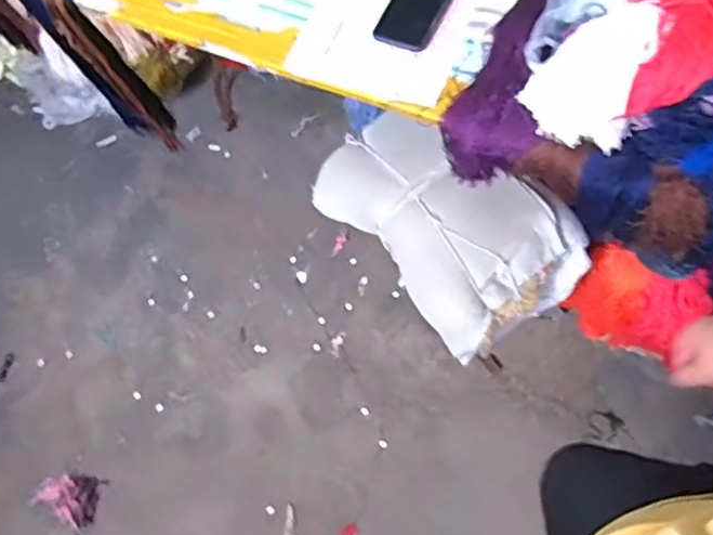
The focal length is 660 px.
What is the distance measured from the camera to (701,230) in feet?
2.236

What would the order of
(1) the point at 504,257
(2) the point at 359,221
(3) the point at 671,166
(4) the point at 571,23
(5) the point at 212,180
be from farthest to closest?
(5) the point at 212,180 → (2) the point at 359,221 → (1) the point at 504,257 → (4) the point at 571,23 → (3) the point at 671,166

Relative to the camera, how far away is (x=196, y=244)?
5.319ft

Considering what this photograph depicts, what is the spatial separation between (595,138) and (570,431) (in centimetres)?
77.5

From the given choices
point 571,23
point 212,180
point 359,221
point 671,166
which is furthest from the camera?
point 212,180

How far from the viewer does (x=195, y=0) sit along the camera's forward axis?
38.39 inches

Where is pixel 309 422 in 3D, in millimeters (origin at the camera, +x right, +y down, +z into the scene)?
(-84, 310, 1379)

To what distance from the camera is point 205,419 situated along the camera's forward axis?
1.450 m

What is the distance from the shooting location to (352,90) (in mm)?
842

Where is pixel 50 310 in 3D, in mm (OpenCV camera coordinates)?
(-673, 90, 1607)

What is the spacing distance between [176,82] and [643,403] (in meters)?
1.337

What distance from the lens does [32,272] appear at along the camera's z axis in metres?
1.669

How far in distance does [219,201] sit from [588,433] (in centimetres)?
100.8

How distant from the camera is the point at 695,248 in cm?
70.0

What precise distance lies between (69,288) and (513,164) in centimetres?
119.1

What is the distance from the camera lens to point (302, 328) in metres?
1.499

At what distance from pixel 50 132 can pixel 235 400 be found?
91.9cm

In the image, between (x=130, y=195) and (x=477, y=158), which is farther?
(x=130, y=195)

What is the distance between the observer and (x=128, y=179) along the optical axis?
1740 millimetres

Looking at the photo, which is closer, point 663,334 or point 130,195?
point 663,334

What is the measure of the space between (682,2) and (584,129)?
17.4 centimetres

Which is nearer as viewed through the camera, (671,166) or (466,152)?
(671,166)

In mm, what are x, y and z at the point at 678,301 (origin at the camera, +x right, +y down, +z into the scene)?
(495, 52, 948)
